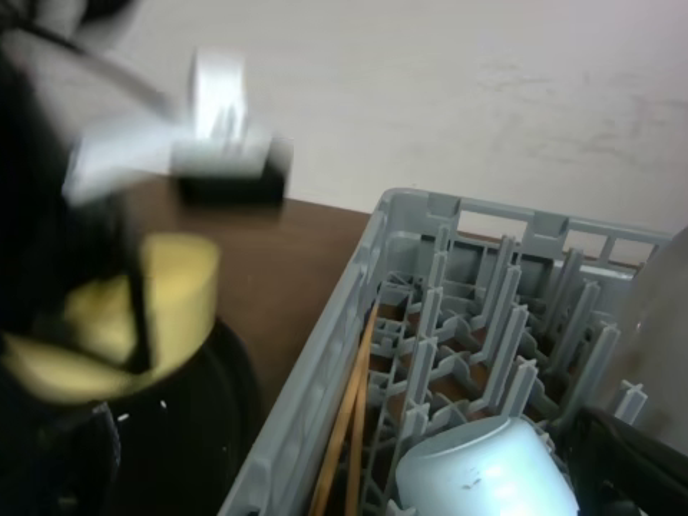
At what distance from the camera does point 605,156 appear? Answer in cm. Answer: ~54.6 centimeters
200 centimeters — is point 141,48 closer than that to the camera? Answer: Yes
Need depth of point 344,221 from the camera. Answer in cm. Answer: ~62.3 centimeters
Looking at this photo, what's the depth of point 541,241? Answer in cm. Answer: ~43.4 centimeters
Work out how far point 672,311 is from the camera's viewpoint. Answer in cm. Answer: ~29.9 centimeters
